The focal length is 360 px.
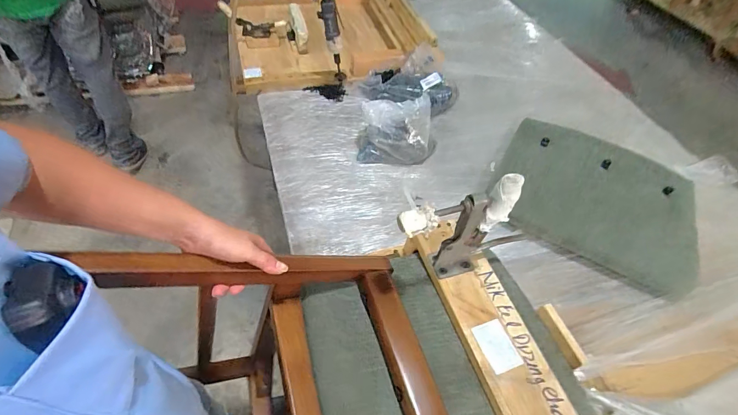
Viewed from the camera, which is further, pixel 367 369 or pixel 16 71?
pixel 16 71

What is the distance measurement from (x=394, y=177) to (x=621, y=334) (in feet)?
1.854

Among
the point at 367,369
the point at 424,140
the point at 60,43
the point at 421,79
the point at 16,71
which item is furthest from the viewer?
the point at 16,71

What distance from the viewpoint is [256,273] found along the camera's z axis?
494mm

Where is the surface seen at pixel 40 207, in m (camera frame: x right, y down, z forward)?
(-0.319, 0.000, 0.352)

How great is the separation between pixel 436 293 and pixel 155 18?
2504 millimetres

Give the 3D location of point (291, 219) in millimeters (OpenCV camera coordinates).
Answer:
(-170, 27, 794)

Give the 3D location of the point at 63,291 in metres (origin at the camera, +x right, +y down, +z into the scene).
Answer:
(-0.189, 0.052, 0.224)

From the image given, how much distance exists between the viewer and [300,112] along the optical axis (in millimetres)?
1034

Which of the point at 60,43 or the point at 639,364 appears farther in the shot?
the point at 60,43

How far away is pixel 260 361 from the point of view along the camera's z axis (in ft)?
2.435

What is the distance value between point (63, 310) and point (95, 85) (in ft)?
6.176

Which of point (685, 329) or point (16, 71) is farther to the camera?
point (16, 71)

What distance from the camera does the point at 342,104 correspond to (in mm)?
1086

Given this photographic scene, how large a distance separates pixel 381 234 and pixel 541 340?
14.16 inches

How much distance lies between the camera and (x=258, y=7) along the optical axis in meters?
1.404

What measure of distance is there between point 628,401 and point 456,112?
0.780 metres

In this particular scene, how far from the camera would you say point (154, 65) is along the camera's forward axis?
2202mm

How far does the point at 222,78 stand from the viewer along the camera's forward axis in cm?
232.4

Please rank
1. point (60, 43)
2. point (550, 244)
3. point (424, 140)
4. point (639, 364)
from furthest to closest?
point (60, 43), point (424, 140), point (550, 244), point (639, 364)

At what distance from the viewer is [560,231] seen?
2.630ft

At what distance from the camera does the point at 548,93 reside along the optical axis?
120.2 cm

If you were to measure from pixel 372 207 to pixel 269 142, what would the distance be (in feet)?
1.079
